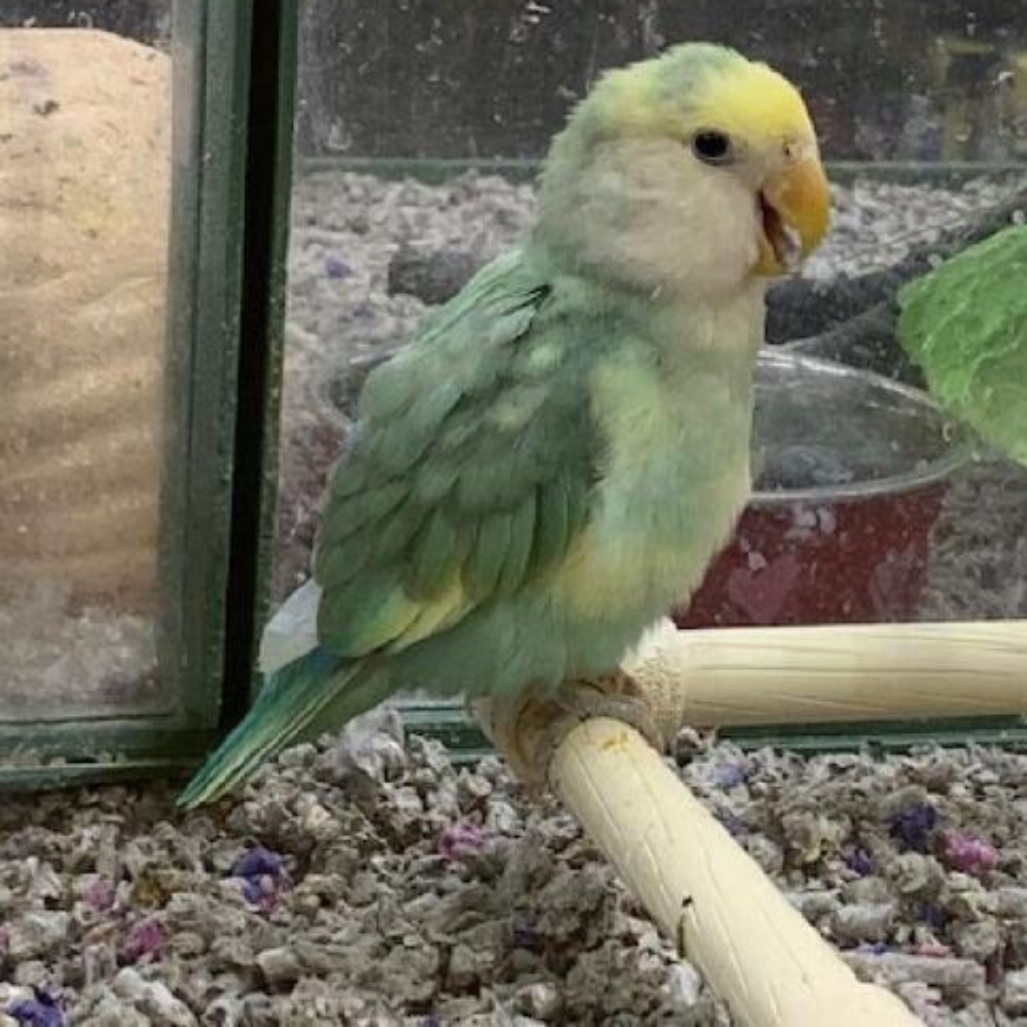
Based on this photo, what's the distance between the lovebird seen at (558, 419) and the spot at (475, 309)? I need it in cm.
2.6 centimeters
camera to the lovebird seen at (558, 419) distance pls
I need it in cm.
50.0 centimeters
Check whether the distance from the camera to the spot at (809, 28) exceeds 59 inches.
no
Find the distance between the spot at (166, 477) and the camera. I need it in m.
0.585 meters
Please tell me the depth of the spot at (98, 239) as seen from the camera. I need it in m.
0.572 meters
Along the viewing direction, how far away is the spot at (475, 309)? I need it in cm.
51.5 centimeters
